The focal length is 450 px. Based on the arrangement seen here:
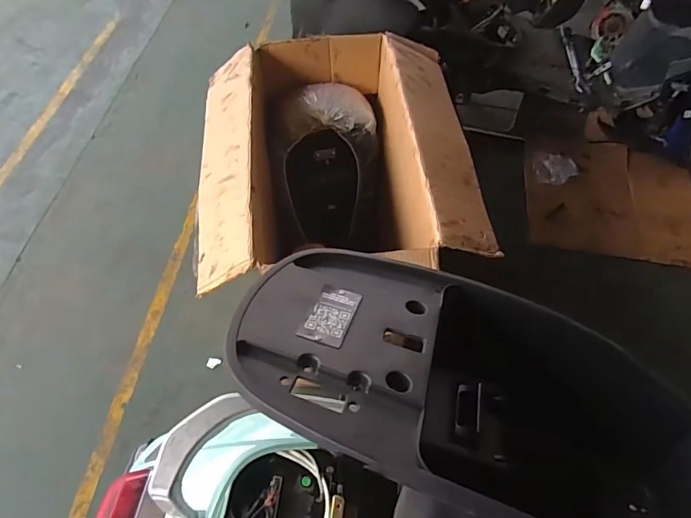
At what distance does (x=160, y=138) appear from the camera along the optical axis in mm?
1832

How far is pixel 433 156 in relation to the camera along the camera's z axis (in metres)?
0.936

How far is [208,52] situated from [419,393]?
2.107 metres

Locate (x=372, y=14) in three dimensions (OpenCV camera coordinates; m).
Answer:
(0.076, -0.686, 1.252)

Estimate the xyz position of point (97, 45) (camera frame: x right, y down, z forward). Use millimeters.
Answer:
(-1150, -988, 2074)

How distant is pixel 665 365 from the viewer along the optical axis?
1.629 meters

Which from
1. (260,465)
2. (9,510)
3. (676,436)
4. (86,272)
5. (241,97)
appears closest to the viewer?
(676,436)

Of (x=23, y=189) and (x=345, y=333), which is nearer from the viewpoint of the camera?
(x=345, y=333)

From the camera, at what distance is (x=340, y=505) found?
62.1cm

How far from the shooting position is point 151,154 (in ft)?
5.927

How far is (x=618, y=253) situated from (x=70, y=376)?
77.29 inches

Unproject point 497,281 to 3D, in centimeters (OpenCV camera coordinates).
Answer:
(60.2, 8.8, 176.7)

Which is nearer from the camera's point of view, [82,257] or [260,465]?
[260,465]

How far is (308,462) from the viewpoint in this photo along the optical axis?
64.0cm

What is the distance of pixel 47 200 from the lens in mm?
1660

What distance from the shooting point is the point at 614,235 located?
5.500 ft

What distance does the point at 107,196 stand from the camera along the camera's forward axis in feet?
5.591

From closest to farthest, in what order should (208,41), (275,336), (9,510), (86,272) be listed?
(275,336), (9,510), (86,272), (208,41)

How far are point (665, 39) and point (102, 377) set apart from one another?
6.960 ft

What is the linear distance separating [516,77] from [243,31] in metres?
1.333

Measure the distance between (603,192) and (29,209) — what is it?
218.0cm

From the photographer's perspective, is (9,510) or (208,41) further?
(208,41)

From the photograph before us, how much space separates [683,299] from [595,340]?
1.456 metres
